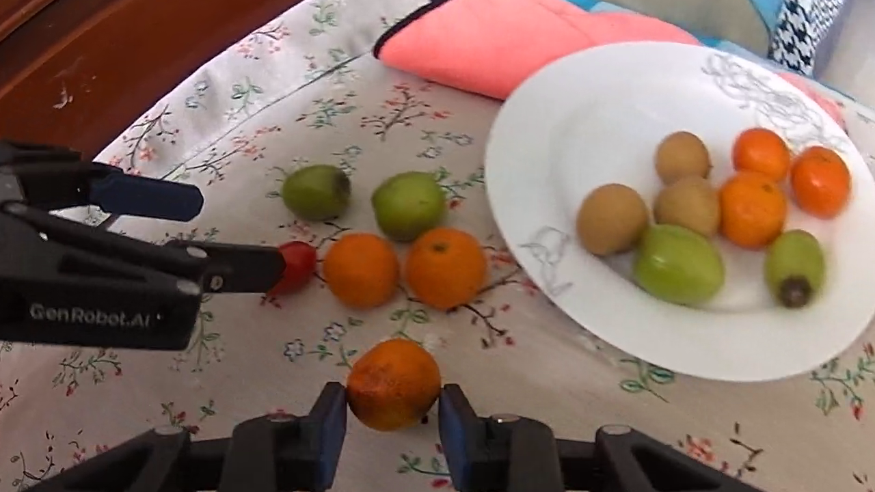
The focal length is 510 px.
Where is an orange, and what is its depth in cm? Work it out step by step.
Location: (443, 264)
Endpoints: (434, 308), (456, 229)
Size in the image = sqrt((456 - 434)^2 + (308 - 229)^2) = 82 px
Actual size: about 3.2 cm
Depth = focal length * actual size / size in the image = 510 * 3.2 / 82 = 19.9 cm
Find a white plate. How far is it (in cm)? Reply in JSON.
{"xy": [588, 123], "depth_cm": 23.7}
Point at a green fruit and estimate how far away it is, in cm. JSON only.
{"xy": [679, 268], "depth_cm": 16.1}
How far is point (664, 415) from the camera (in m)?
0.154
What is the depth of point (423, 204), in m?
0.217
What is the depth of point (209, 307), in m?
0.241
